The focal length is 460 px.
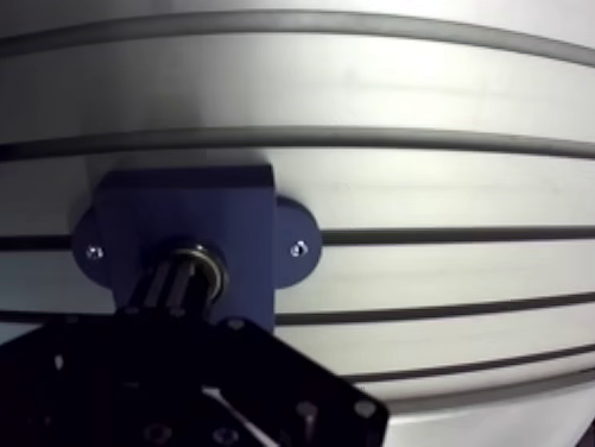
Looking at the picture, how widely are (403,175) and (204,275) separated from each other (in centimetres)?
10.0

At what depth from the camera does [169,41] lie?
0.557ft

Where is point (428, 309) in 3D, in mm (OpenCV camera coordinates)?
(76, 49, 253)

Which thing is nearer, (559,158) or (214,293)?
(214,293)

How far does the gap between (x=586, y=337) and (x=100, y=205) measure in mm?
323

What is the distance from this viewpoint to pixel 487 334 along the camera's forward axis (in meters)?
0.262

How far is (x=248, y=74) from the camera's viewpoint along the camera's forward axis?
18.0 cm

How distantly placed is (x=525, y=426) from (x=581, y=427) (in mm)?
75

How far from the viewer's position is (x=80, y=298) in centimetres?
22.3

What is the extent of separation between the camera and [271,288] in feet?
0.651

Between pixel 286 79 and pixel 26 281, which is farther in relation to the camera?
pixel 26 281

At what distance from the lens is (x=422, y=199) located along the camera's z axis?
0.214 meters

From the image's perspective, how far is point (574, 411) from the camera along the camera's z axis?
0.301 m

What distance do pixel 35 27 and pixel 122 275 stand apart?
11.7 cm

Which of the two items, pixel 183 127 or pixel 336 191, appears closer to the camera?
pixel 183 127

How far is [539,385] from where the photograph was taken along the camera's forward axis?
290 mm

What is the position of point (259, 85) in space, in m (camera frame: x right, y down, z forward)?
(-0.015, -0.057, 0.182)

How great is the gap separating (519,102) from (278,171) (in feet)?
0.397

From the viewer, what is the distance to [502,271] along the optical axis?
0.240 m

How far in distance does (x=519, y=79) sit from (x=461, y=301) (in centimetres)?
12.6

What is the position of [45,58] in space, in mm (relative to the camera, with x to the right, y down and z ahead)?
(-107, -72, 165)
